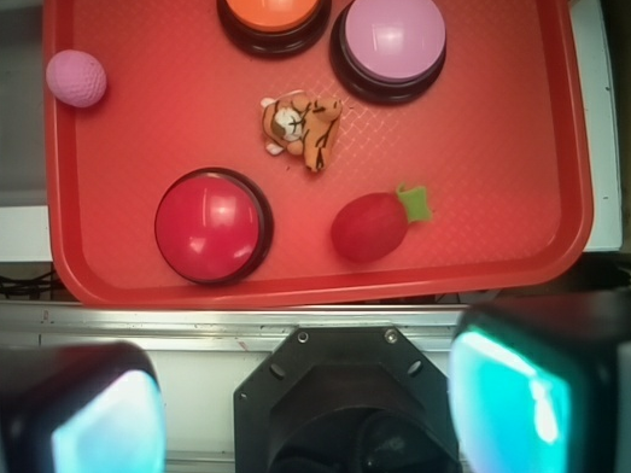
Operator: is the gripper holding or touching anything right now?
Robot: no, nothing
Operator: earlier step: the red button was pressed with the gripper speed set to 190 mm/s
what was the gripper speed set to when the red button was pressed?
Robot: it was set to 190 mm/s.
Operator: How far off is the pink ball at (75,79) from the red tray at (548,107)? Round it. Tell me briefly.
Robot: Best guess: 36 centimeters.
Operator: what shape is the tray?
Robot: it's a rectangle with rounded corners.
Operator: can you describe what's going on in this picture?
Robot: a red tray holds a few big round buttons with dark bases, a small tiger toy, a pink dimpled ball and a soft-looking red item with a green top. below the tray there's a pale surface with metal rails and a black mount, and two blurry gripper fingers poke in at the bottom corners.
